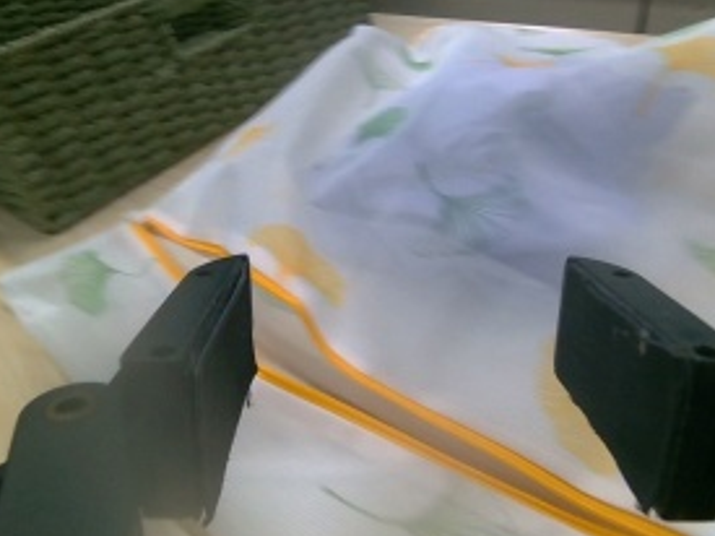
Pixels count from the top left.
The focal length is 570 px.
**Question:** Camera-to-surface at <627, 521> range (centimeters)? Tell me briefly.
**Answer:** Approximately 17.4 centimetres.

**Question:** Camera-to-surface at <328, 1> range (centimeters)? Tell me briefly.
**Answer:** Approximately 52.2 centimetres.

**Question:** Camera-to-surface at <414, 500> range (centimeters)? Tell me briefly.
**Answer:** Approximately 19.3 centimetres.

